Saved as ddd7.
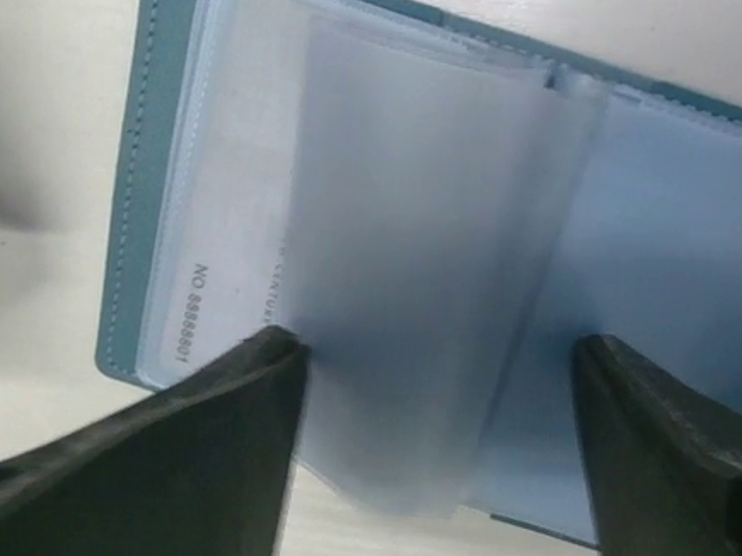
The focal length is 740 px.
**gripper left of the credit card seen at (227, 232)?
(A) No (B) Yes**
(A)

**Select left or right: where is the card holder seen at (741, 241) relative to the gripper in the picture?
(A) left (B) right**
(B)

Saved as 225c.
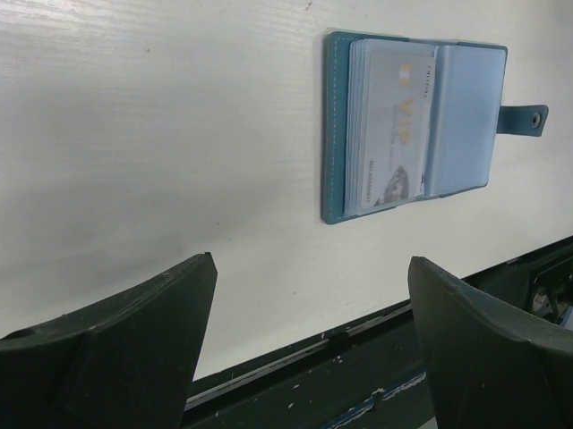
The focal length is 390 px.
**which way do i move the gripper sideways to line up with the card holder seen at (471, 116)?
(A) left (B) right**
(B)

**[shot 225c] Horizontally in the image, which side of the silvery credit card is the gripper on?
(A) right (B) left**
(B)

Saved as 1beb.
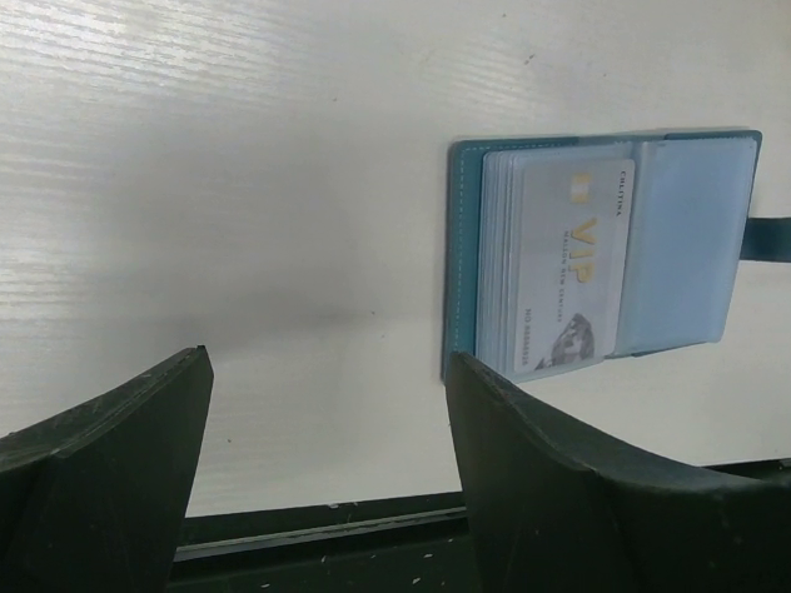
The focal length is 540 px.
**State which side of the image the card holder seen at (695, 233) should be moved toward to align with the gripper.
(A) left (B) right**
(A)

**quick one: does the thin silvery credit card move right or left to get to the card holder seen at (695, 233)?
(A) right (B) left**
(A)

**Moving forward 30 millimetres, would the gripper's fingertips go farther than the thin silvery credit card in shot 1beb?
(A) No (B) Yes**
(A)

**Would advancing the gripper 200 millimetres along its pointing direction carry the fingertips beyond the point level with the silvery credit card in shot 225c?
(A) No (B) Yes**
(B)

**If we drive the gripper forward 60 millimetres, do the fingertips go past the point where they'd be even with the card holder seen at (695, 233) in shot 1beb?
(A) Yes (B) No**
(B)

